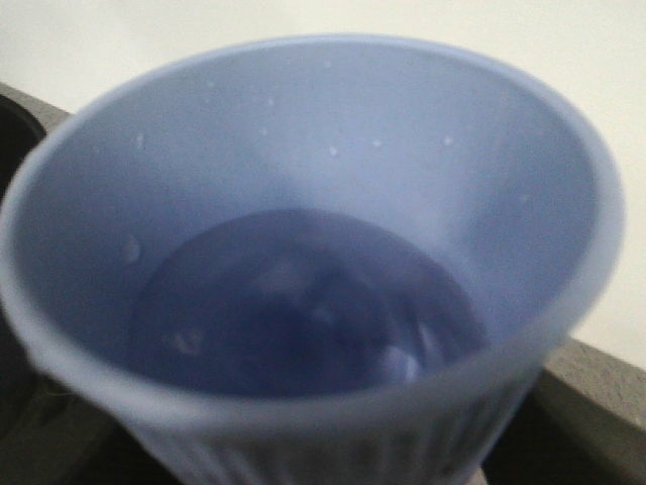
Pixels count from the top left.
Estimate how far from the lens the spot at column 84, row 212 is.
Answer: 8.3 cm
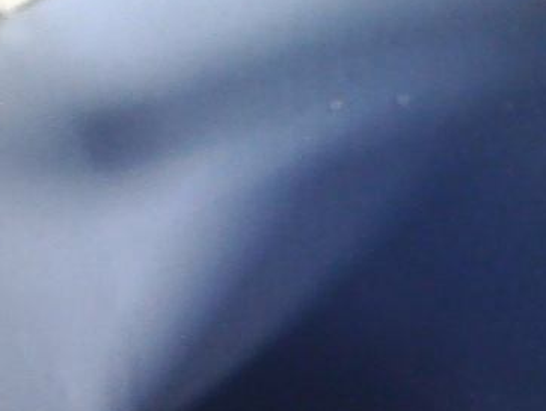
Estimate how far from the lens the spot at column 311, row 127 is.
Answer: 11.7 cm
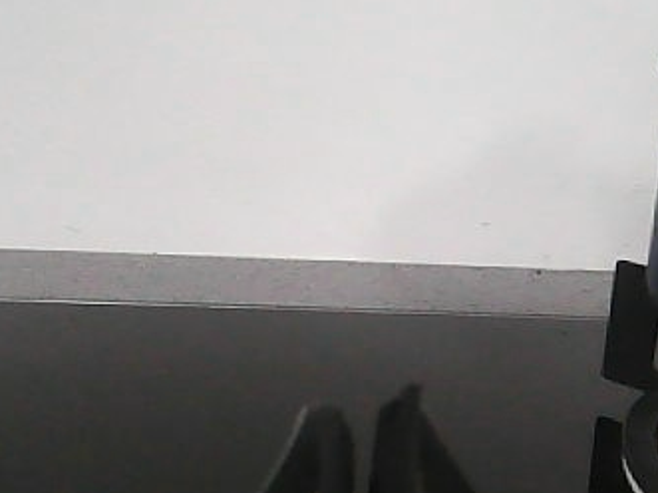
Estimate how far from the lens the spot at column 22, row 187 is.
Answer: 56.1 cm
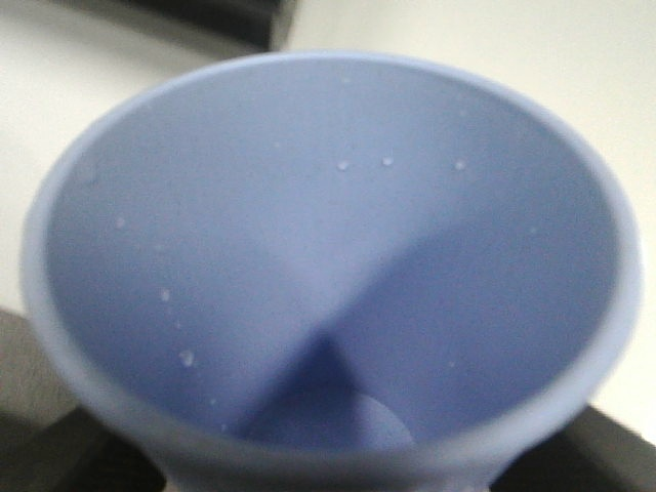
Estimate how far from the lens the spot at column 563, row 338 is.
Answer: 7.7 cm
